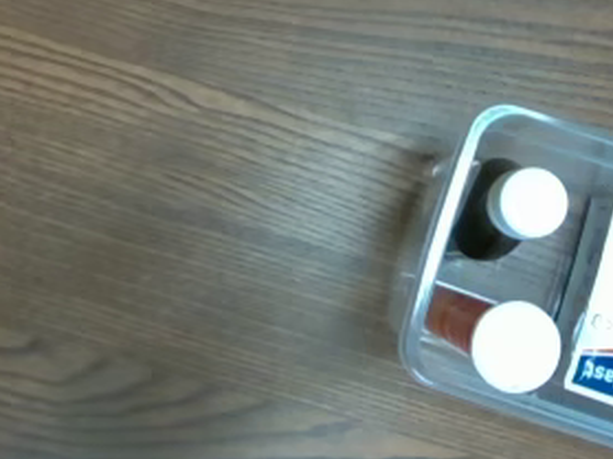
width (the round white cap @ (x=515, y=348)) = 33 mm
depth at the round white cap @ (x=515, y=348) = 270 mm
